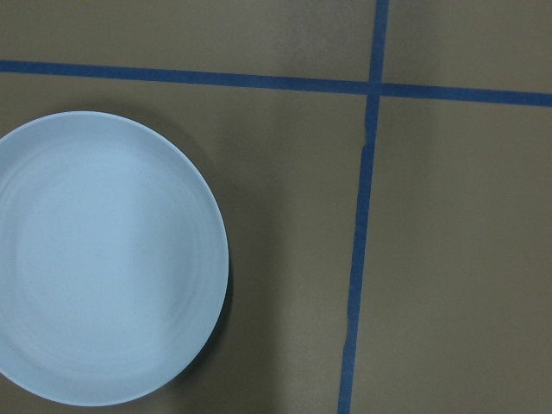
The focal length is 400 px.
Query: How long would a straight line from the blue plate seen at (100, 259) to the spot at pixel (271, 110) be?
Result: They're about 18.4 cm apart.
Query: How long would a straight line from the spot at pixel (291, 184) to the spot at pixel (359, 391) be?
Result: They're about 17.5 cm apart.
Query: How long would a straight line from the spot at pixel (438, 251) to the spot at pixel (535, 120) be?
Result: They're about 12.5 cm apart.
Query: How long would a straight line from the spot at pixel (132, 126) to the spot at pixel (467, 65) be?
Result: They're about 26.1 cm apart.
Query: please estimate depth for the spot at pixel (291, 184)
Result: The spot at pixel (291, 184) sits about 32.0 cm away.
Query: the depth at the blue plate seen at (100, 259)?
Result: Roughly 32.6 cm.
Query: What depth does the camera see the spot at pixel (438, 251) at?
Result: It's 31.5 cm away.
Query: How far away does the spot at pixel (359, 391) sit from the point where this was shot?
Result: That's 32.1 cm.
